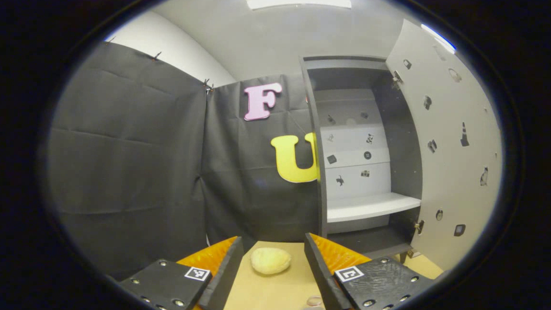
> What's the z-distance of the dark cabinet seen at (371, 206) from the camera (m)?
0.454 m
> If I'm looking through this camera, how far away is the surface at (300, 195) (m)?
0.857 m
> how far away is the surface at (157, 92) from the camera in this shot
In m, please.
0.707 m
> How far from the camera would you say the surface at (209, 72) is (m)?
1.800 m
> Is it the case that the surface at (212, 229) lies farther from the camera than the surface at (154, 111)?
Yes
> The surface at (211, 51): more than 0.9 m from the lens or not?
Yes
